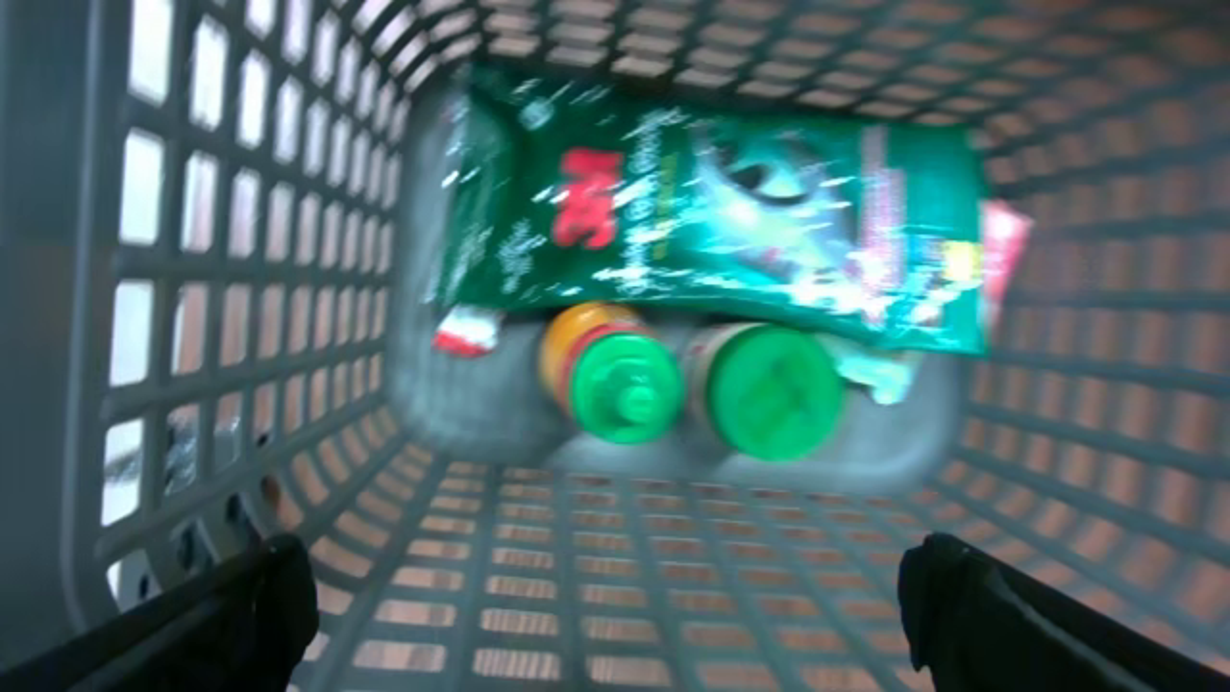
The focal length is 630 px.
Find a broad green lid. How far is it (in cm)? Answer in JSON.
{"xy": [625, 387], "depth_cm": 27.0}
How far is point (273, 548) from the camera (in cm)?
8.7
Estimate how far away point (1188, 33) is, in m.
0.24
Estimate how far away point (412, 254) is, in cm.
35.1
